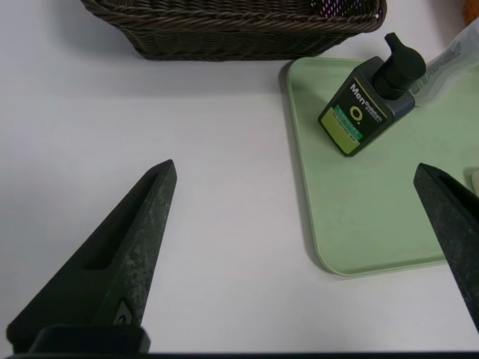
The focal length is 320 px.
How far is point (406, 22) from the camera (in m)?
0.491
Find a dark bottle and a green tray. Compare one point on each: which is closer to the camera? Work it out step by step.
Dark bottle: pixel (372, 100), depth ≈ 29.7 cm
Green tray: pixel (477, 131), depth ≈ 44.6 cm
Compare the depths: 29.7 < 44.6
Closer to the camera: dark bottle
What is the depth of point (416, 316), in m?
0.339
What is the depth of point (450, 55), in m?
0.357
